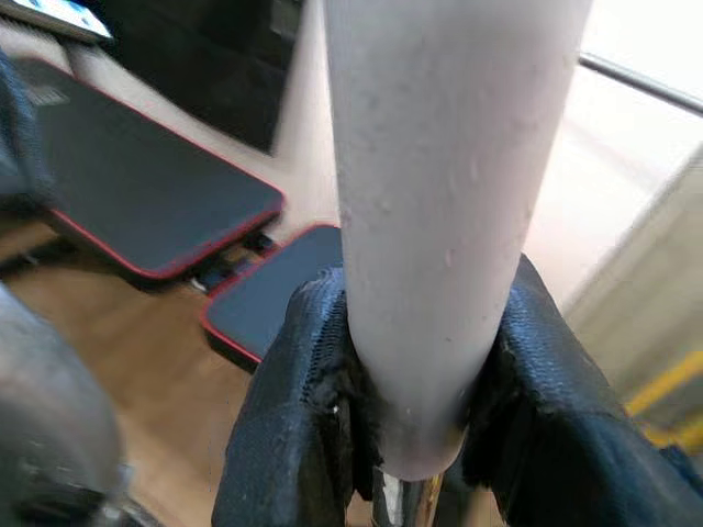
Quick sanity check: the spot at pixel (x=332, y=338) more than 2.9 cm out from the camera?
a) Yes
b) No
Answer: a)
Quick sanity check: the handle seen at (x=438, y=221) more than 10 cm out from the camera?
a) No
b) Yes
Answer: a)
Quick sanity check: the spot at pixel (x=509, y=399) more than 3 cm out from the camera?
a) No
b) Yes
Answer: b)
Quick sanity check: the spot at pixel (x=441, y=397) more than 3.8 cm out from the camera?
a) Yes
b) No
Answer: a)
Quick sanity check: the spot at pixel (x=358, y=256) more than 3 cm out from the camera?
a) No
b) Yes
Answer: b)
